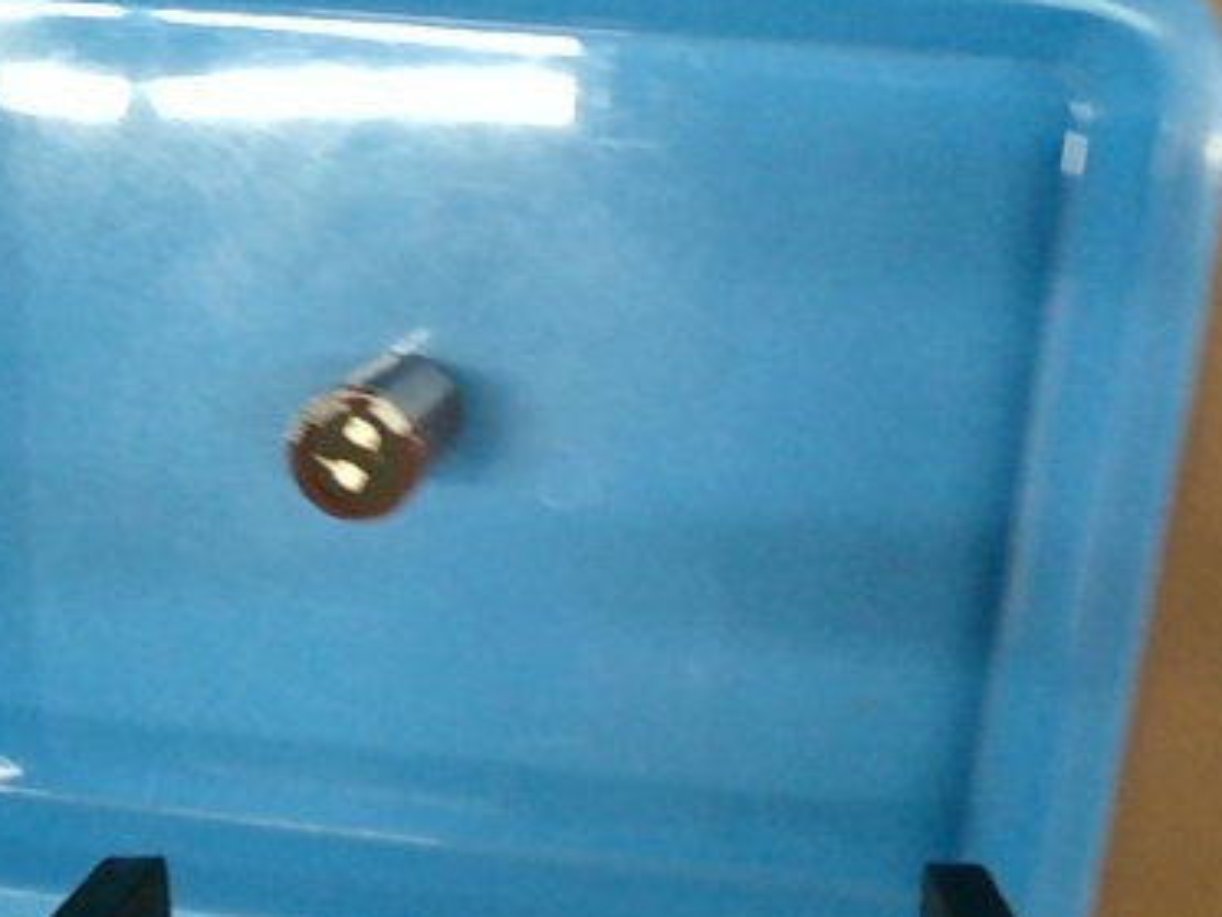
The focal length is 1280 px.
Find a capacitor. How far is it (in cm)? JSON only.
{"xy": [376, 432], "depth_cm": 27.0}
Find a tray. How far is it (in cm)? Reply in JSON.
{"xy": [878, 635], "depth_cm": 32.8}
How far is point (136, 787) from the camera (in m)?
0.355
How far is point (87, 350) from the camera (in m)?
0.325
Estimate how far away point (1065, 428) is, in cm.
30.0
